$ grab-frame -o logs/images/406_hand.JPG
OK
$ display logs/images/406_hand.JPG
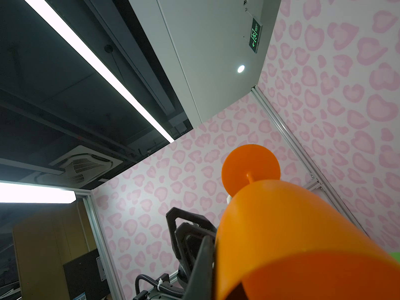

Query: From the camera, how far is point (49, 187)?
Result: around 0.707 m
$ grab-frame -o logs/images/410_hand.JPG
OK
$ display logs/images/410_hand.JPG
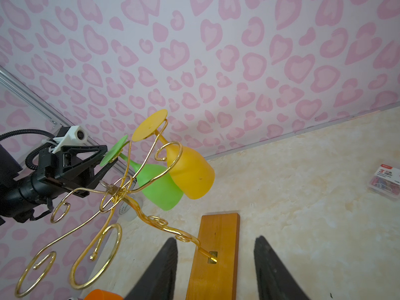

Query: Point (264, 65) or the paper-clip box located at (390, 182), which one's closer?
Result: the paper-clip box located at (390, 182)
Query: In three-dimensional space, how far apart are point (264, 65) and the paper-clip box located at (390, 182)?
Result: around 0.373 m
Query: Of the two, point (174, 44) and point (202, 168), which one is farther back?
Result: point (174, 44)
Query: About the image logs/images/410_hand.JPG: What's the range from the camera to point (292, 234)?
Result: around 0.368 m
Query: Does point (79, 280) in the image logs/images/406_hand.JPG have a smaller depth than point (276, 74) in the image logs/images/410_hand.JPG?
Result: no
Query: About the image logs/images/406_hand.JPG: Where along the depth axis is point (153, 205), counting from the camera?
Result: around 0.872 m
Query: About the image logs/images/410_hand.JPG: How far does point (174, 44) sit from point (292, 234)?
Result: around 0.548 m
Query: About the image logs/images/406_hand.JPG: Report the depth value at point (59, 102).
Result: around 2.480 m
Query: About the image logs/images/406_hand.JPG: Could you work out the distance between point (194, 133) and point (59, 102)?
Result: around 2.499 m
